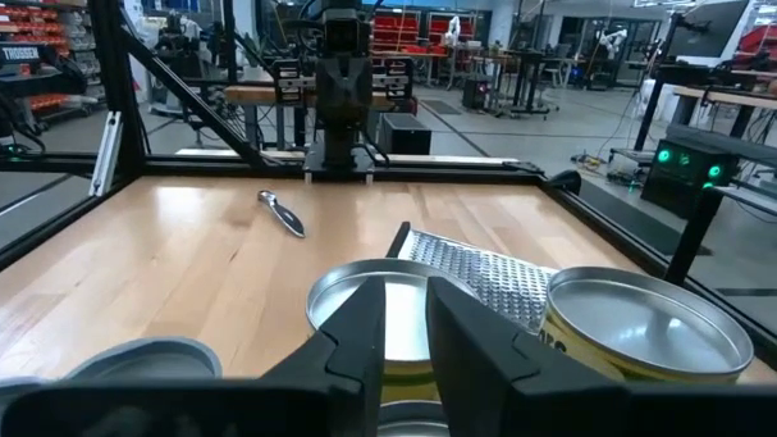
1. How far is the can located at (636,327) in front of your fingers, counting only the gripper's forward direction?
The can located at (636,327) is 4.4 inches ahead.
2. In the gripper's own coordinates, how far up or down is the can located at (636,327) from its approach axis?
Moving 3.3 inches down aligns it.
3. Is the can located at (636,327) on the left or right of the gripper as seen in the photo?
Right!
